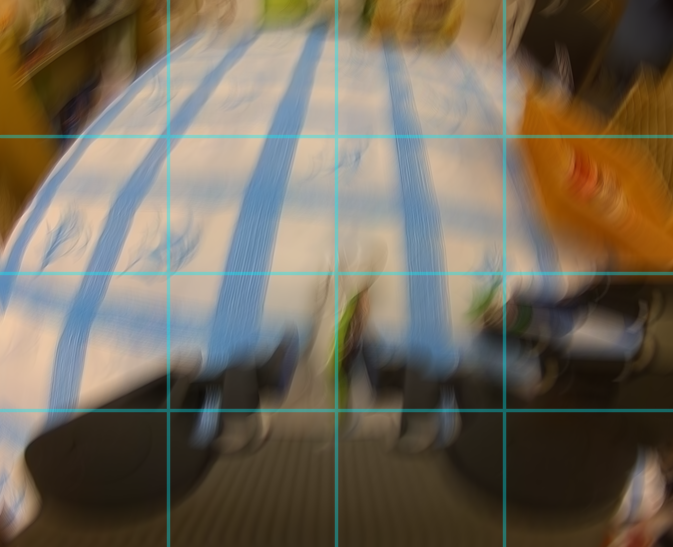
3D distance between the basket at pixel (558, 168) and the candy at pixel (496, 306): 0.132 m
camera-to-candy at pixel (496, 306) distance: 0.185 m
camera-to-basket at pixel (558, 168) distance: 0.197 m
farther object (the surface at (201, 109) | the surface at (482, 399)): the surface at (201, 109)
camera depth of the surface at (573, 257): 0.236 m
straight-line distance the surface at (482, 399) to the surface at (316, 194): 0.197 m
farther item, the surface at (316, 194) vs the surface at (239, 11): the surface at (239, 11)
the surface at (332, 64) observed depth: 0.363 m
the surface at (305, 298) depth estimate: 0.194 m
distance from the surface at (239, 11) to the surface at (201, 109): 0.266 m
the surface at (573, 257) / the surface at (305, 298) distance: 0.256 m
